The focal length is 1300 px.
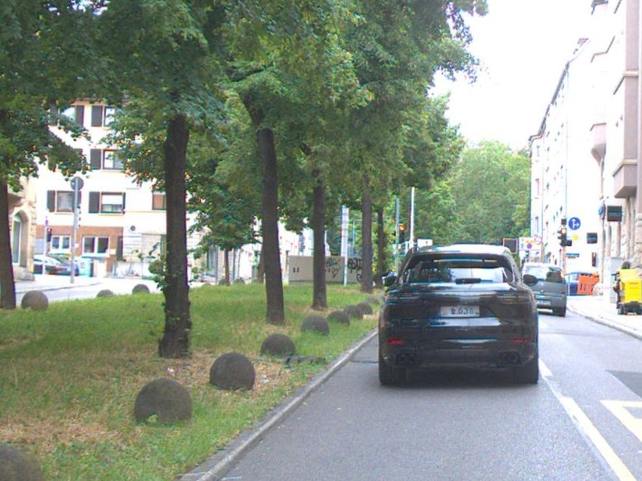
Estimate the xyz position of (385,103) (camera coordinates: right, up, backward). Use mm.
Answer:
(1113, 2242, -22456)

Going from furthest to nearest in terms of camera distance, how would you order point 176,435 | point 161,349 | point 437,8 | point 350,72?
point 437,8 → point 350,72 → point 161,349 → point 176,435

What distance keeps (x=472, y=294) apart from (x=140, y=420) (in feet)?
17.0

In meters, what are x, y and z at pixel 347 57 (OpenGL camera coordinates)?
(0.38, 2.46, -18.54)

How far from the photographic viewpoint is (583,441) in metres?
10.9

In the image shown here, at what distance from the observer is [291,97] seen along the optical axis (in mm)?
23171

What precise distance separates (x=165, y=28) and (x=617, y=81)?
4135 cm

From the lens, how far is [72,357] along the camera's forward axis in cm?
1525

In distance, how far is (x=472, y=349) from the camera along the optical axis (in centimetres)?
1500

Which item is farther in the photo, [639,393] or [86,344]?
[86,344]

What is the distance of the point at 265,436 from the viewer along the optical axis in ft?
37.5

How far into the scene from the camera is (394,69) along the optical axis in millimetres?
22380

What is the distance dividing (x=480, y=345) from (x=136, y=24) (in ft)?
16.8

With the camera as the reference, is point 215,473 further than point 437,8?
No

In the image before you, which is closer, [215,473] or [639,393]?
[215,473]

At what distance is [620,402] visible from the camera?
14062 mm

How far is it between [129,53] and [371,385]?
15.9 feet

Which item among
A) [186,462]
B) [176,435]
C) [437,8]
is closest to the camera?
[186,462]

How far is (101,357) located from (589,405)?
5.70m

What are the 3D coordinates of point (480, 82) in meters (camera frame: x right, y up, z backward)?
(3.29, 3.12, -26.93)

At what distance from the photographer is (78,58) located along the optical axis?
12.5 meters

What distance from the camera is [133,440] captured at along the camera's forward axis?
10078 millimetres

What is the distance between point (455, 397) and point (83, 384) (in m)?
4.02
